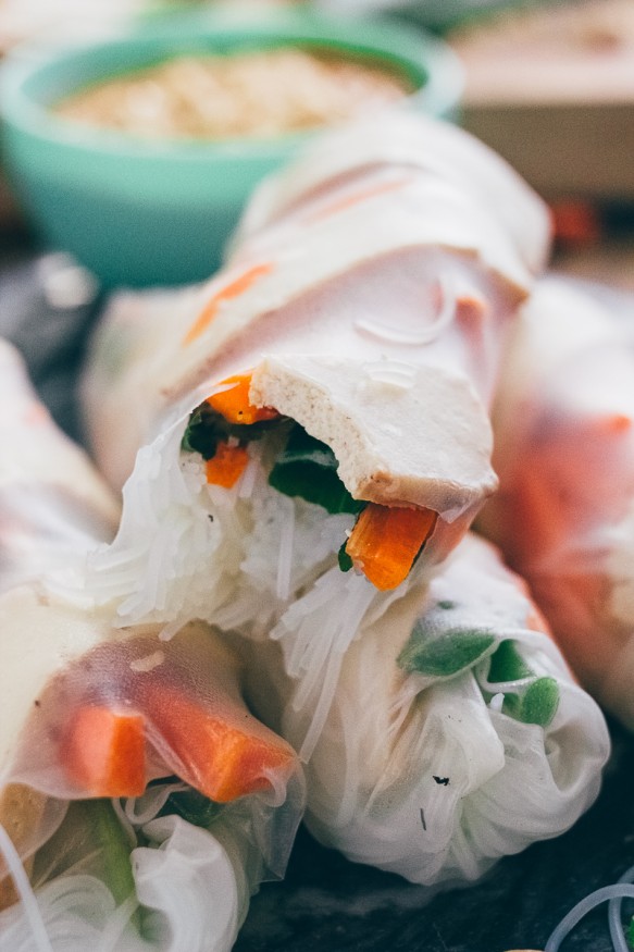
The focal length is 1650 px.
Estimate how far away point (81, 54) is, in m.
0.381
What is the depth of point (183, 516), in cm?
22.0
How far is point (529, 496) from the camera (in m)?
0.262
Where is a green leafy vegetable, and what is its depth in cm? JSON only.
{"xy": [311, 474], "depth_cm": 22.0}
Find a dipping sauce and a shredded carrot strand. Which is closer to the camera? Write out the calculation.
Dipping sauce: pixel (237, 96), depth ≈ 35.9 cm
Shredded carrot strand: pixel (357, 198), depth ≈ 27.0 cm
Compare the depths: 27.0 < 35.9
Answer: shredded carrot strand
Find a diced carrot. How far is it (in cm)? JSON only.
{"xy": [218, 745], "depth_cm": 21.0}
